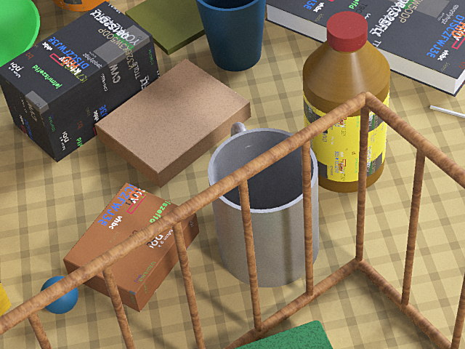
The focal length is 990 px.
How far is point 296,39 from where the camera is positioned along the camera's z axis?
0.954m

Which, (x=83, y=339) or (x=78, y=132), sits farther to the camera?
(x=78, y=132)

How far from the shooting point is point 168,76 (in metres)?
0.906

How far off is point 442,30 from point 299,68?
5.35 inches

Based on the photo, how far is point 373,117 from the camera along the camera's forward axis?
0.769 meters

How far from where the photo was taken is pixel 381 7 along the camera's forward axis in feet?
3.082

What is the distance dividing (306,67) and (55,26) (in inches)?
13.06

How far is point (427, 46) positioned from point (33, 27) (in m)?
0.375

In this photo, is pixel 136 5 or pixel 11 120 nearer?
pixel 11 120

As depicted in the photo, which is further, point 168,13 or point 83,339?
point 168,13

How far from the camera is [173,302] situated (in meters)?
0.777

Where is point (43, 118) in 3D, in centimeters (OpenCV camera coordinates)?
(-15.9, -4.7, 83.3)

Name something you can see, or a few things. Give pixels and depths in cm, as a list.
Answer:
- bottle (334, 86): 74.6 cm

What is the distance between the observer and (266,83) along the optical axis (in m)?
0.921

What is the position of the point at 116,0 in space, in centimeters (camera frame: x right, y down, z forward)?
(-11.8, -17.7, 101.1)

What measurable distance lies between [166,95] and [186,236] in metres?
0.154

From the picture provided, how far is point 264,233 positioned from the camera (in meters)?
0.723

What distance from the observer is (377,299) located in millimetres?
765
